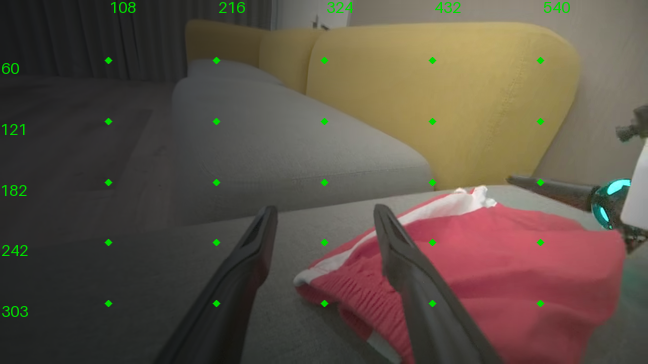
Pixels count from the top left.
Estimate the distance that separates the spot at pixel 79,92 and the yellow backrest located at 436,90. 2.71 meters.
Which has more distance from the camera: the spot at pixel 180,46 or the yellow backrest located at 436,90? The spot at pixel 180,46.
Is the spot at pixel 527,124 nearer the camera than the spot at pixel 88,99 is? Yes.
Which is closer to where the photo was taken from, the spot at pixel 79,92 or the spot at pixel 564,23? The spot at pixel 564,23.
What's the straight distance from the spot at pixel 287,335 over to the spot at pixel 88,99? 2.55 meters.
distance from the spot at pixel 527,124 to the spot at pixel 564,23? 0.35 meters.
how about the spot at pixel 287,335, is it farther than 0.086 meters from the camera Yes.
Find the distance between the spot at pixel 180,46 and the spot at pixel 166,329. 3.48 meters.
